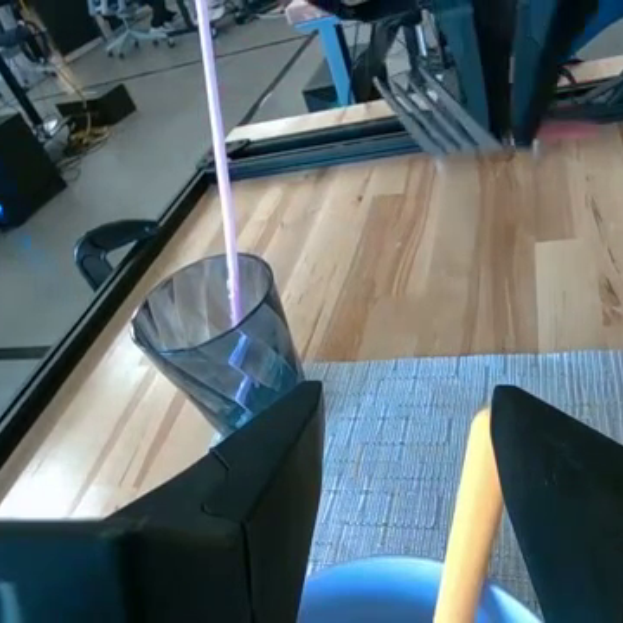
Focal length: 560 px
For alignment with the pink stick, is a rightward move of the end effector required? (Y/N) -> N
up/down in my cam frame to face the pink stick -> Up
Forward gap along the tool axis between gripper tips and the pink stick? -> About 27.2 cm
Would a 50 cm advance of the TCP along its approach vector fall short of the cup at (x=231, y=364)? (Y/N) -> N
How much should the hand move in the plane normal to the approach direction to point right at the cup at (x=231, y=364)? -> Left by 9.1 cm and down by 8.4 cm
